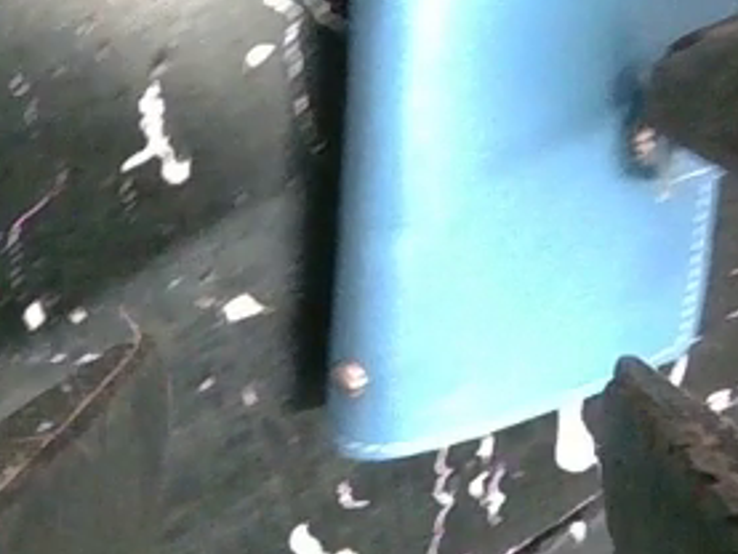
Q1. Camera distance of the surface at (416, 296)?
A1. 7.4 in

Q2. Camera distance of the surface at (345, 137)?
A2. 7.3 in

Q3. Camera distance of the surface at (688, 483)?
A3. 4.2 in

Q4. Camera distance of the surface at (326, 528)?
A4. 8.9 in

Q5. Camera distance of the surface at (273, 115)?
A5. 7.0 in

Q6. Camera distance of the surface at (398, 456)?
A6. 8.2 in

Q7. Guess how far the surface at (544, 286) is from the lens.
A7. 8.0 in

